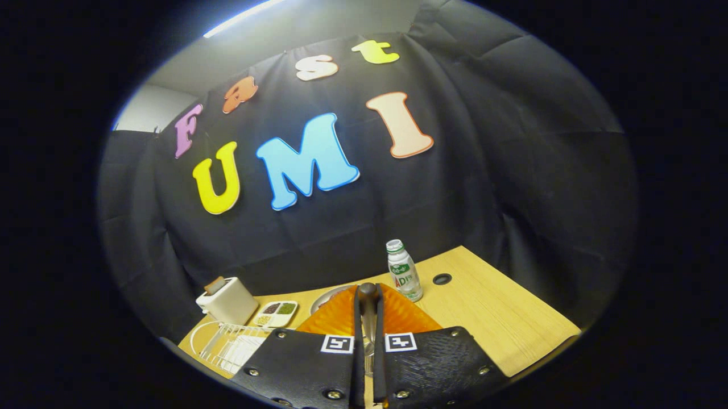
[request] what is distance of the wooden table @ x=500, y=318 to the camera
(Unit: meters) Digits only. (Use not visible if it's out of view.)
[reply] 0.24
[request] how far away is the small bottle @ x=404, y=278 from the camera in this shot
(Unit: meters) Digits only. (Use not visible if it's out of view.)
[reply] 0.40
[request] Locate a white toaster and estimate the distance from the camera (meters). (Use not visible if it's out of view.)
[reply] x=227, y=300, 0.42 metres
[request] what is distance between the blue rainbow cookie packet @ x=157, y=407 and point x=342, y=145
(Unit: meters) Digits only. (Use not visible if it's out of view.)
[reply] not visible
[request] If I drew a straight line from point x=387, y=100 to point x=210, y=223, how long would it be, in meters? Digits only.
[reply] 0.98
